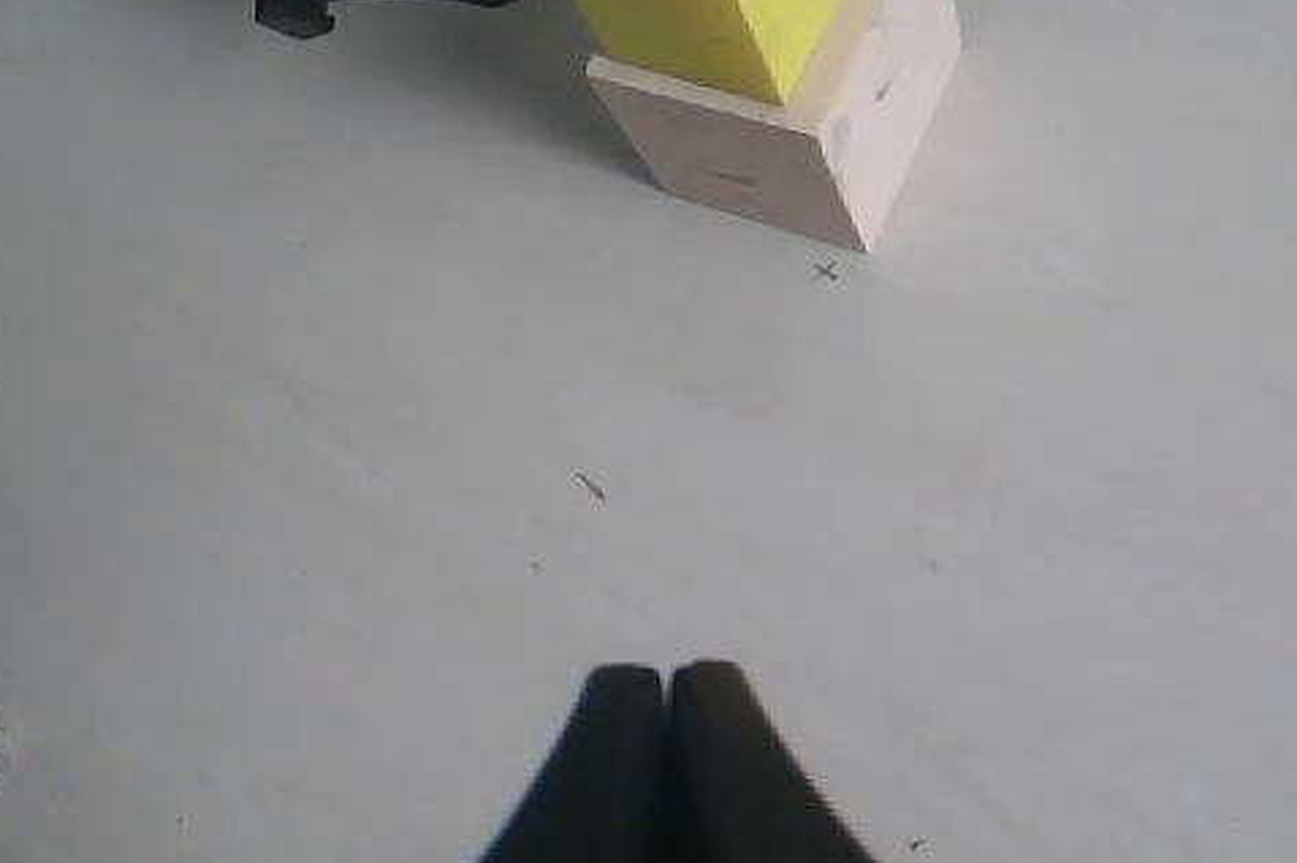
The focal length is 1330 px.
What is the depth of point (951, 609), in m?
0.396
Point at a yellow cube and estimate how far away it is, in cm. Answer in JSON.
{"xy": [728, 12], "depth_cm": 34.1}
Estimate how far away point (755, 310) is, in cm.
45.1
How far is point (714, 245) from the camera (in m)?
0.464
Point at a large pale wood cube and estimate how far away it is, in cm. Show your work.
Location: (812, 166)
Opposite edges: (668, 189), (957, 21)
Size in the image = sqrt((957 - 668)^2 + (189 - 21)^2) = 334 px
Real size ≈ 10.9 cm
Depth = focal length * real size / size in the image = 1330 * 10.9 / 334 = 43.4 cm
